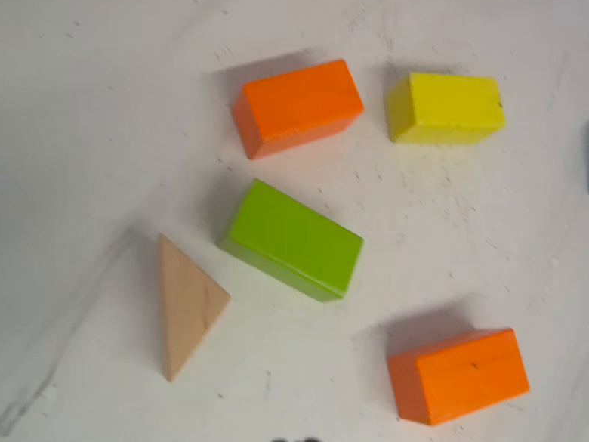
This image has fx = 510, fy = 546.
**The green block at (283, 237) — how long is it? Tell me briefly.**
Roughly 6.0 cm at its longest.

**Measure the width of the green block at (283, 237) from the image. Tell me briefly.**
3.4 cm

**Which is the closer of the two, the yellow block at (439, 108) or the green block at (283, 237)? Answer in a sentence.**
That would be the green block.

